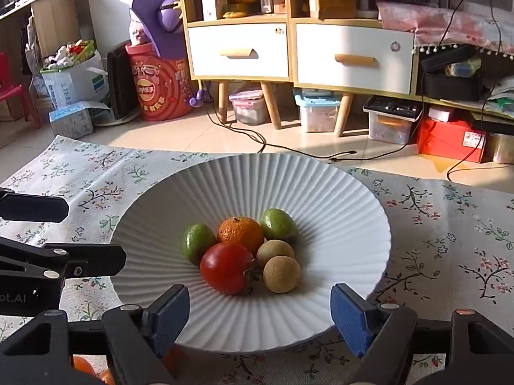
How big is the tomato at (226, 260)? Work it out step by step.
Physical span ≈ 3.5 cm
Endpoints: (218, 292), (231, 243)
Span in pixels = √((231 - 218)² + (292 - 243)²) = 51 px
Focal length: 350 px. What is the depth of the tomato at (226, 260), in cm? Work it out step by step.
Distance = focal length × physical span / span in pixels = 350 × 3.5 / 51 = 24.0 cm
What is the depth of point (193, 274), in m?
0.255
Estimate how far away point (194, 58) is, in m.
1.127
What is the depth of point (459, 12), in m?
0.792
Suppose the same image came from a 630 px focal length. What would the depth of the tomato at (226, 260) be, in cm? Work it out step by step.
Distance = focal length × physical span / span in pixels = 630 × 3.5 / 51 = 43.2 cm
